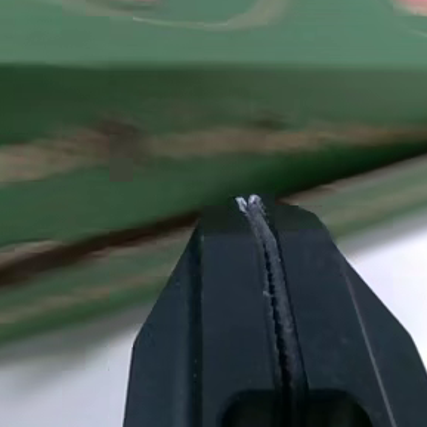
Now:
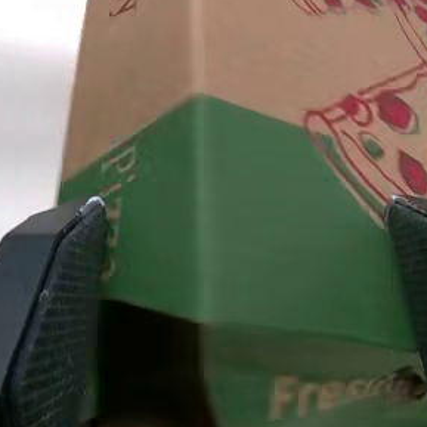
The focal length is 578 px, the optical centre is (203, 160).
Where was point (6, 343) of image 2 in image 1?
on the gripper
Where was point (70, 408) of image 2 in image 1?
on the gripper
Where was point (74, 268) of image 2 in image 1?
on the gripper
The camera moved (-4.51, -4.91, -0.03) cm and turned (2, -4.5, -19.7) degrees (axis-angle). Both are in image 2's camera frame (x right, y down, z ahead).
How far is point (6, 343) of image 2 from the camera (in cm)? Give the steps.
In image 1: it moves with the camera, so can't triangulate
Depth: about 6.2 cm
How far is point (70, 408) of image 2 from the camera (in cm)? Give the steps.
In image 1: it moves with the camera, so can't triangulate
Depth: about 7.7 cm
